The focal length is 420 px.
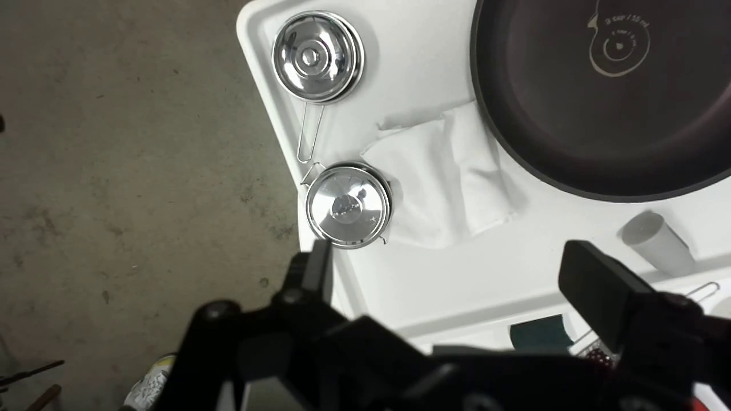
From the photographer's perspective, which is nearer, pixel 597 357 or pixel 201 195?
pixel 597 357

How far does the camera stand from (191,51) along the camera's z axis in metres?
1.269

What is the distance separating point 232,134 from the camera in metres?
1.327

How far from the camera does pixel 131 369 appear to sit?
5.438 feet

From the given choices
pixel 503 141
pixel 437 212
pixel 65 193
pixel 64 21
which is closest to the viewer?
pixel 503 141

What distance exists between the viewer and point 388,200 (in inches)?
19.27

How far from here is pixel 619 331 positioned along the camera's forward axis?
0.405 feet

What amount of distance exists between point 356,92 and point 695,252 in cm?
42.9

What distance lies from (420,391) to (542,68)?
45.6 centimetres

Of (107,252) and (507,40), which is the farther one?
(107,252)

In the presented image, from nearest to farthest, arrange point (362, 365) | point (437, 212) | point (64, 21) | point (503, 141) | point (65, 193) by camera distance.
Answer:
point (362, 365) < point (503, 141) < point (437, 212) < point (64, 21) < point (65, 193)

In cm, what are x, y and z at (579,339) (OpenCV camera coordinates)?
(26.3, 16.5, 51.5)

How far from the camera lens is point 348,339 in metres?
0.093

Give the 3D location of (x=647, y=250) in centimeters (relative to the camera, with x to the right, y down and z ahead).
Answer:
(30.2, 4.8, 45.0)

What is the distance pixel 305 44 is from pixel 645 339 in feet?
1.431

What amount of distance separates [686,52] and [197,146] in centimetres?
127.5

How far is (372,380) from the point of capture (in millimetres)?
83

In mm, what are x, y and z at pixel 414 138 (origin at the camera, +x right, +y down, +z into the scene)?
(55, -75, 470)

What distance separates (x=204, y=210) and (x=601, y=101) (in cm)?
126.2

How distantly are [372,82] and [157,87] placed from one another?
3.561ft

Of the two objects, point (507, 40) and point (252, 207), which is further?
point (252, 207)

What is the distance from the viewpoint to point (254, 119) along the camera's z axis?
1.301m

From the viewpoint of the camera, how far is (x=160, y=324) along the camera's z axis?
1580 millimetres
